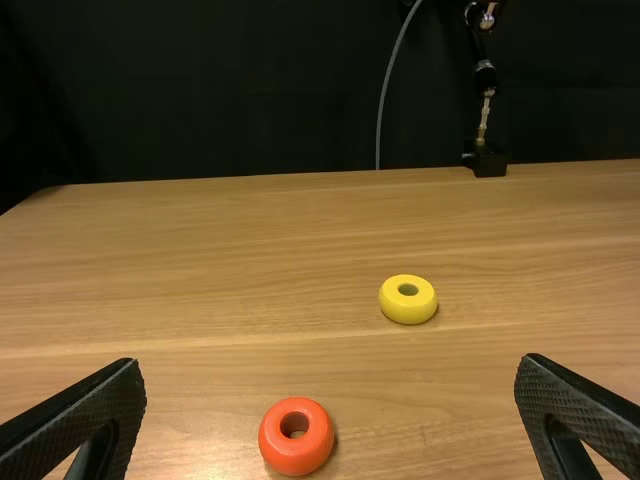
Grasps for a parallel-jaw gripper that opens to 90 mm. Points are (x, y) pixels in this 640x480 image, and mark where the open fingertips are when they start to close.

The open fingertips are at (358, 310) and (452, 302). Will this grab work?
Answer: Yes

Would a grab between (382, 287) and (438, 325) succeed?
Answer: Yes

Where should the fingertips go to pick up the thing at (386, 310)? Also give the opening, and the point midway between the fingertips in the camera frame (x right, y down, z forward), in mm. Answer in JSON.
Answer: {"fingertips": [[366, 300], [449, 311]], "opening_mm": 69, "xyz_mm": [70, 57, 328]}

